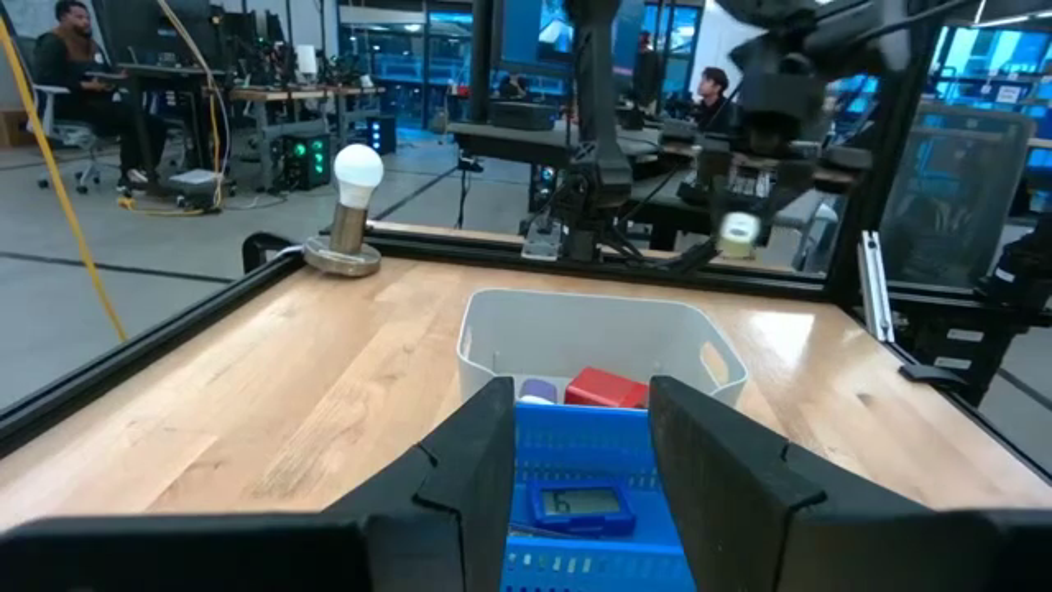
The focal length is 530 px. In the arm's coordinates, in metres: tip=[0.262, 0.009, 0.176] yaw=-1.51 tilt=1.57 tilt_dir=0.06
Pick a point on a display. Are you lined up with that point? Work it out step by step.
Display: pixel (579, 508)
Going straight down, the gripper lands: below the image
Gap right in the image ≈ 0.032 m
Gap up in the image ≈ 0.157 m
Image right, in the arm's axes = (cos(yaw), sin(yaw)) = (cos(-1.51), sin(-1.51)) = (0.061, -0.998)
Image up, in the arm's axes = (-sin(yaw), cos(yaw)) = (0.998, 0.061)
Move = gap right × image right + gap up × image up = 0.032 × (0.061, -0.998) + 0.157 × (0.998, 0.061) = (0.159, -0.022) m
Goal = tip + move = (0.262, 0.009) + (0.159, -0.022) = (0.421, -0.013) m
Length of the move = √(0.159² + (-0.022)²) = 0.161 m
Lined up (within 0.02 m)? 0.161 ≥ 0.02, so no
